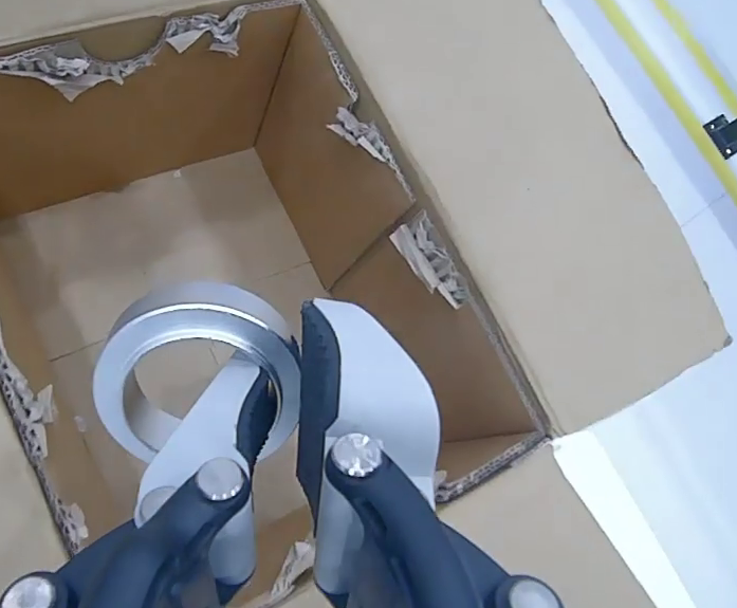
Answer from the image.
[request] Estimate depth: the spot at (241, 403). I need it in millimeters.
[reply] Around 104 mm.
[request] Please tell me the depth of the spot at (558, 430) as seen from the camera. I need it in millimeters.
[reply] Around 281 mm.
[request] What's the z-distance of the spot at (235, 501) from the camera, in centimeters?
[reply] I'd estimate 7.9 cm.
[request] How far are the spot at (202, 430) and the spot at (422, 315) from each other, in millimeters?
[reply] About 251 mm.
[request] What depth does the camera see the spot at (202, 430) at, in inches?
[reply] 3.8 in from the camera.
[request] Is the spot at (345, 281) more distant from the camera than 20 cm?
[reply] Yep
